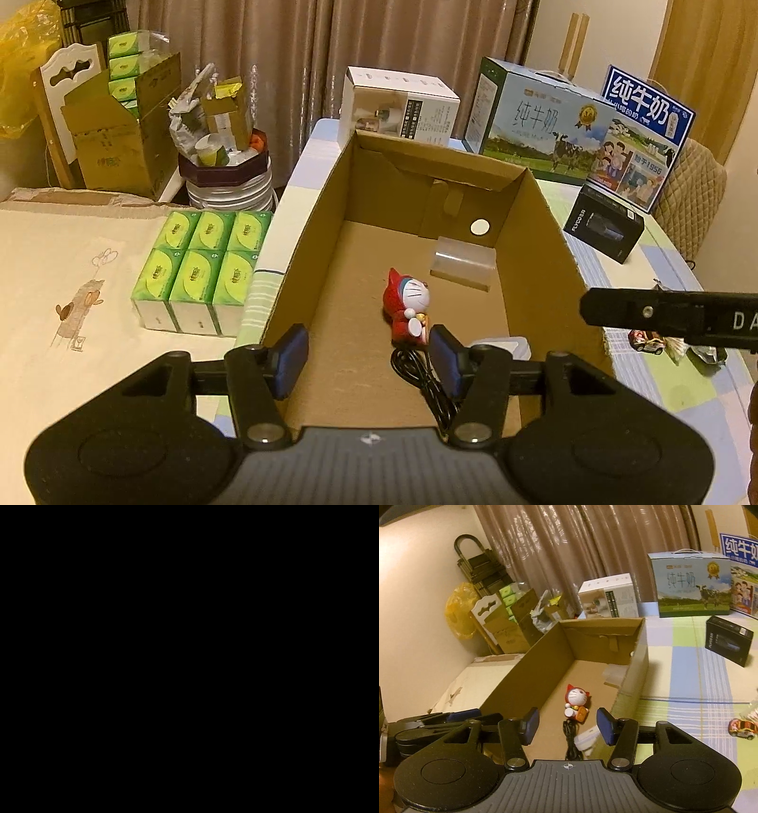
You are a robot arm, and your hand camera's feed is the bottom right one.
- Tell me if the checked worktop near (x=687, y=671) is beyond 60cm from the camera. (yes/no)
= no
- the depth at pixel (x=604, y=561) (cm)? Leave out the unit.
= 120.3
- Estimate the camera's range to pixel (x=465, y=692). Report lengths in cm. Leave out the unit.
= 114.2
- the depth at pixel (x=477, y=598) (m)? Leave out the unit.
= 1.237
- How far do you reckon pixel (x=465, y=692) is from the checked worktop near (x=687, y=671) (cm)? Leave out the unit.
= 132.1
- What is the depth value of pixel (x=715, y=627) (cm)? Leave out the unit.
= 28.9
